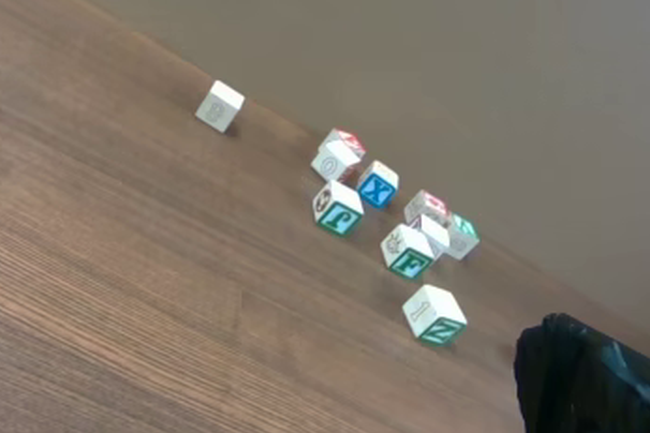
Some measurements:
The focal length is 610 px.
> Estimate depth: the pale wooden cube near (x=405, y=244).
Roughly 512 mm.
> Estimate depth: the green-faced cube near (x=435, y=315).
Roughly 450 mm.
> would the pale wooden cube near (x=405, y=244) be more than 70 mm across
No.
> What distance separates the pale wooden cube near (x=405, y=244) from the green-faced cube near (x=435, y=315)?
Roughly 75 mm.
> What's the actual width across the green-faced cube near (x=435, y=315)?
Roughly 40 mm.
